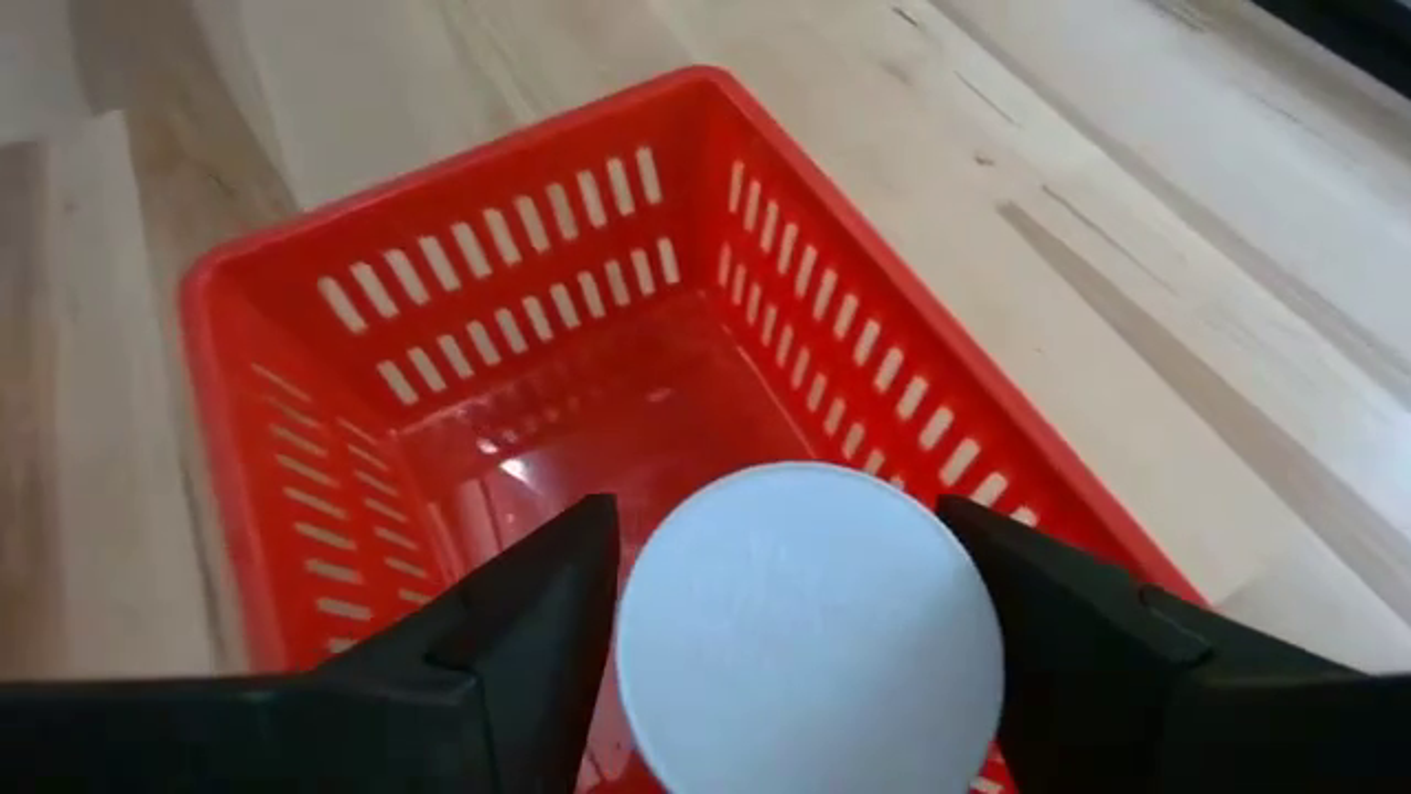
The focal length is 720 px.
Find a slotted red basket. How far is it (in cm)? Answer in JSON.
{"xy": [609, 309], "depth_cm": 17.9}
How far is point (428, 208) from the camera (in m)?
0.141
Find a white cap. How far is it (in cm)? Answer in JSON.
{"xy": [810, 660], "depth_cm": 8.0}
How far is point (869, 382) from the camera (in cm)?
13.6
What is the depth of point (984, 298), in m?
0.190
